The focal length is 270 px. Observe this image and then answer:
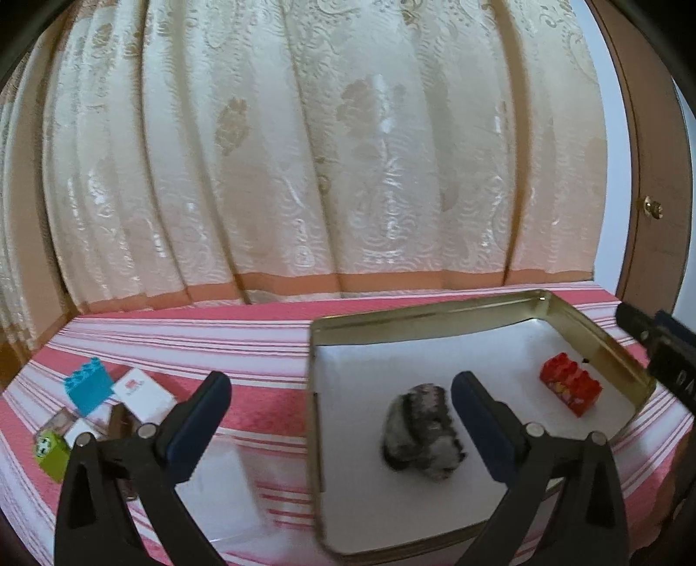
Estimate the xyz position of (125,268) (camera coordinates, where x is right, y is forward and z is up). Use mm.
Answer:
(-390, 365, 53)

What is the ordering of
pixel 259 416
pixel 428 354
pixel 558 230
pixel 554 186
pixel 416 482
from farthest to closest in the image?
pixel 558 230 > pixel 554 186 > pixel 428 354 > pixel 259 416 > pixel 416 482

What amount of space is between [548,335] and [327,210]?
32.6 cm

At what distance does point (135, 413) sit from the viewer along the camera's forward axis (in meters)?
0.17

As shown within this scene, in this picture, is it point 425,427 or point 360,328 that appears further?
point 360,328

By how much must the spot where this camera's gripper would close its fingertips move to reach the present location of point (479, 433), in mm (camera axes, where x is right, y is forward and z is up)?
(49, -56, -12)

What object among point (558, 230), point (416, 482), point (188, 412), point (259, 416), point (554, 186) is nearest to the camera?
point (188, 412)

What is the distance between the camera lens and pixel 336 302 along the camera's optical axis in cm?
37.8

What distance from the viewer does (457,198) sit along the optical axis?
1.088 feet

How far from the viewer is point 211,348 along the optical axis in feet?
0.97

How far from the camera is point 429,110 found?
0.862 feet

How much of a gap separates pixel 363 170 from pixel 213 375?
11.82 inches

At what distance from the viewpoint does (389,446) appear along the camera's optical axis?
0.480 feet

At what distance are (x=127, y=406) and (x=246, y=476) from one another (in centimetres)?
13.4

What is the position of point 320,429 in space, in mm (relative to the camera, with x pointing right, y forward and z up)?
(-15, 184, -100)

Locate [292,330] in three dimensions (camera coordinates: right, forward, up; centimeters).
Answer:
(-5.9, 32.5, -4.0)

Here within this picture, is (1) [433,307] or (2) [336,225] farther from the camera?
(2) [336,225]

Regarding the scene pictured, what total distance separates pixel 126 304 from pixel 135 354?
18.6 cm

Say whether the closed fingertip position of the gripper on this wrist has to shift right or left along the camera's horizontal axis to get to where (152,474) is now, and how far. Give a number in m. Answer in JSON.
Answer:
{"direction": "left", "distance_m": 0.048}

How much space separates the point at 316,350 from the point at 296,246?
162 mm

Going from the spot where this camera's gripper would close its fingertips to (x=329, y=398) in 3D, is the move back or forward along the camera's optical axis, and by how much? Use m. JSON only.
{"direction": "forward", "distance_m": 0.082}

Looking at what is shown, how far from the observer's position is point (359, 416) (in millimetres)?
195

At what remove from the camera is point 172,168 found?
0.894 ft

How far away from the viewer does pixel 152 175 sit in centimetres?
27.4

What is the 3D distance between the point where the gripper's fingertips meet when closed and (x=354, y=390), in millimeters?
99

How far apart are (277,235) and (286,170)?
0.09 m

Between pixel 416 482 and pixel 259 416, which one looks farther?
pixel 259 416
